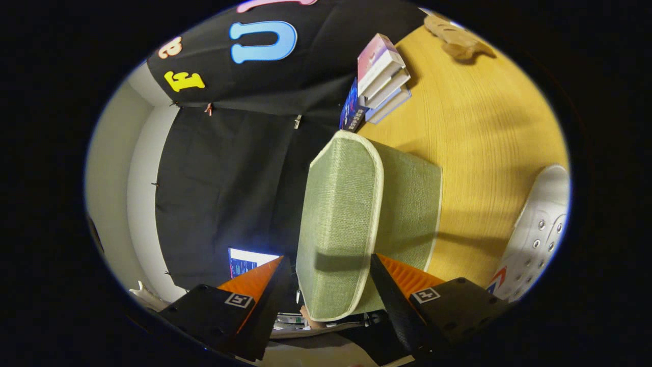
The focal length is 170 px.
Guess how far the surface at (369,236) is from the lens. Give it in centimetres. 16.3 centimetres
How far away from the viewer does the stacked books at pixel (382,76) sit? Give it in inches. 9.5 inches
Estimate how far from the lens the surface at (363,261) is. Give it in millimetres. 160 millimetres
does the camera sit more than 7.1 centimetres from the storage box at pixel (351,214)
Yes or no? Yes
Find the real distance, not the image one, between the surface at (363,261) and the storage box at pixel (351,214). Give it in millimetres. 61 millimetres
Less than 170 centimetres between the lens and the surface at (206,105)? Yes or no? Yes
